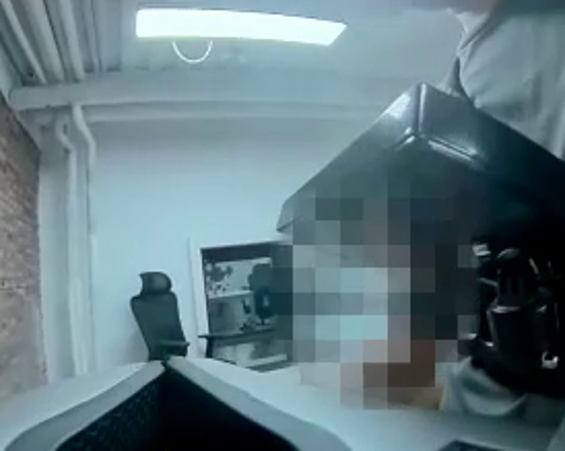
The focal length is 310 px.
So how far away from us is the ceiling lamp at pixel (240, 29) in this picture in m? Digits only.
=> 1.47
Which sits closer to the camera, point (256, 136) or the office chair at pixel (157, 314), in this frame?
=> office chair at pixel (157, 314)
Work out which of point (58, 36) and point (106, 272) is closer to the camera.
=> point (58, 36)
How far is point (380, 101) from me, looking through this camera in m? Digits only.
=> 2.96
what is distance of point (29, 40) to the camera
In m, please. Digits only.
=> 1.21
What's the as-the-crow-flies distance from the office chair at pixel (157, 314) to the ceiling lamp at pixel (240, 29) in m? Digits only.
=> 1.97
dist point (95, 174) to point (176, 182) in m? Digits only.
=> 0.70
Is point (176, 182) at a shallower depth than point (95, 174)?
=> no
